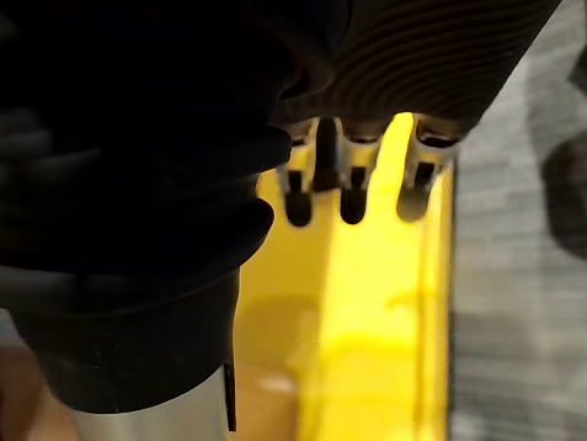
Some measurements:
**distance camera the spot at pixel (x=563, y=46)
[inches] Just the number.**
23.8

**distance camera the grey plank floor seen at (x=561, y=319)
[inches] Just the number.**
18.4

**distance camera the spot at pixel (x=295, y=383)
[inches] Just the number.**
16.8

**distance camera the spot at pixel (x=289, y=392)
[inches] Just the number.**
16.8

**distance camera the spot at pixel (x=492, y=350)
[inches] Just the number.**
19.6

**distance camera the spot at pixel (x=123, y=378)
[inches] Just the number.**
2.5

